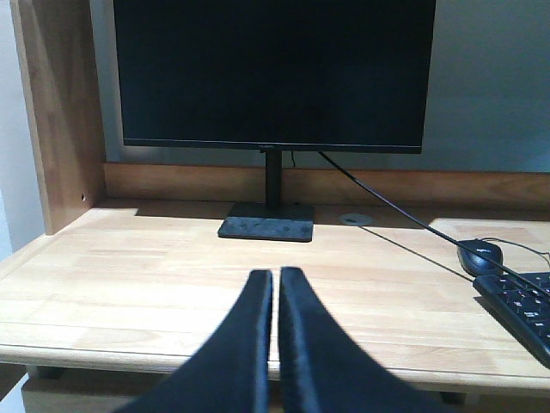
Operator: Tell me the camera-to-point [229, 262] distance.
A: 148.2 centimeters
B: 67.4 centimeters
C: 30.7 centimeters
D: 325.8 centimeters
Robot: B
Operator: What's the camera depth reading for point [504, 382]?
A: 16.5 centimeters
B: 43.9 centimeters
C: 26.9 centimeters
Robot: B
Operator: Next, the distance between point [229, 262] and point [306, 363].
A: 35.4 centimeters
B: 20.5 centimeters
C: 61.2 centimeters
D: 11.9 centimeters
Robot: C
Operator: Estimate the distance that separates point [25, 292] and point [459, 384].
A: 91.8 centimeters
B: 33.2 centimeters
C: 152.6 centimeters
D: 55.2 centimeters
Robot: D
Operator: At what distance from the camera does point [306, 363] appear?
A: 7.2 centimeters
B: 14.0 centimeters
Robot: A
